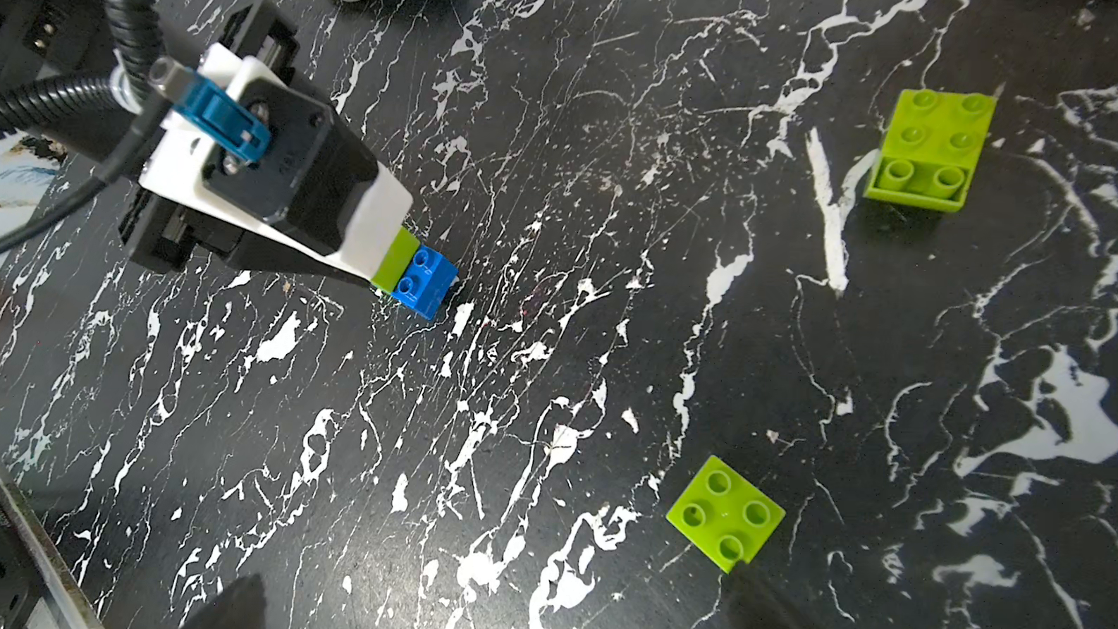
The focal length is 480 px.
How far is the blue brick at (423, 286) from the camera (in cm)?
25.2
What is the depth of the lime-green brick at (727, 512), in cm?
18.1
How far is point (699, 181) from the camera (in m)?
0.252
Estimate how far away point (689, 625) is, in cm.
19.9
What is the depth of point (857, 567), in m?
0.184
